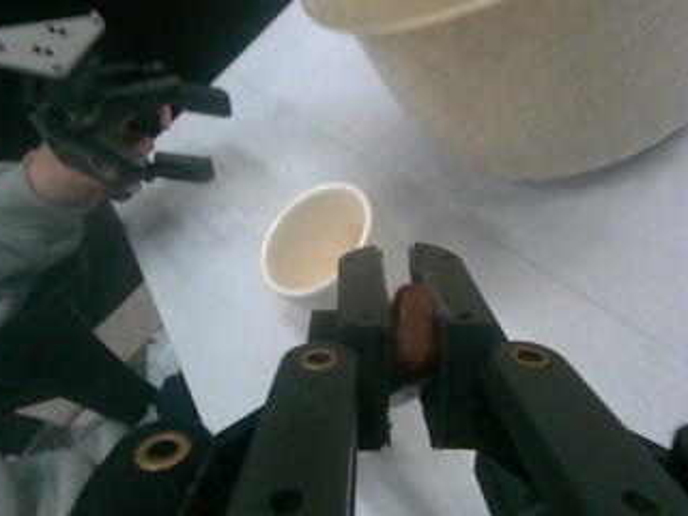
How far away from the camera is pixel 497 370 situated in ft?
0.23

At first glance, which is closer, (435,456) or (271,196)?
(435,456)

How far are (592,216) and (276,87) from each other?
341 mm

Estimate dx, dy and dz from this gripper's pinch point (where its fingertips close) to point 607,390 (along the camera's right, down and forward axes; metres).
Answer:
(0.097, 0.048, 0.076)

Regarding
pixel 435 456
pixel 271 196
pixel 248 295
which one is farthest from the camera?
pixel 271 196

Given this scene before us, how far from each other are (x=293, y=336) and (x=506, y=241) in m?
0.14

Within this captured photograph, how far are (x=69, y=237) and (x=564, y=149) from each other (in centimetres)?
44.7

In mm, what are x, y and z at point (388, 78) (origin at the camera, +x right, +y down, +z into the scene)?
(21, -86, 224)

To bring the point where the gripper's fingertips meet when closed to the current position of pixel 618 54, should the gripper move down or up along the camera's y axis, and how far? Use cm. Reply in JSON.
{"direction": "up", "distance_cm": 8.1}

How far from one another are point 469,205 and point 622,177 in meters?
0.08

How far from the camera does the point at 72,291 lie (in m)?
0.46

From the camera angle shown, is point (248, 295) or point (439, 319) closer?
point (439, 319)

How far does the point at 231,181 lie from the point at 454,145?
0.25m

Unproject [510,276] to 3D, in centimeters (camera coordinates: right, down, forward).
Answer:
(8.5, 0.9, 23.6)

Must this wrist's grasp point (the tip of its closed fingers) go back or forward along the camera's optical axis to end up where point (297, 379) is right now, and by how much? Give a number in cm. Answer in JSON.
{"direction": "back", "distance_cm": 4.5}

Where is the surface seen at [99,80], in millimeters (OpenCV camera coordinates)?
(-186, -136, 359)

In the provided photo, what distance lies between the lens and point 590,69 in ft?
0.56

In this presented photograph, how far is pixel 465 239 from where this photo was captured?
0.858ft

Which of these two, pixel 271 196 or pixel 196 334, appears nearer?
pixel 196 334

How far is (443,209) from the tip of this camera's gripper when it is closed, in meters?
0.18

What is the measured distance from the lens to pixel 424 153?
31.3 cm

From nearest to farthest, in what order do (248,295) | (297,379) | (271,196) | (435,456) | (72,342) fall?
1. (297,379)
2. (435,456)
3. (248,295)
4. (271,196)
5. (72,342)

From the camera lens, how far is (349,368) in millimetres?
69

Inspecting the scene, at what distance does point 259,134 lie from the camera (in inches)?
17.36

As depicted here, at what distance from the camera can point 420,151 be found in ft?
1.04

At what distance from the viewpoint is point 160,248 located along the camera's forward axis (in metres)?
0.43

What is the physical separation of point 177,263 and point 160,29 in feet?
3.15
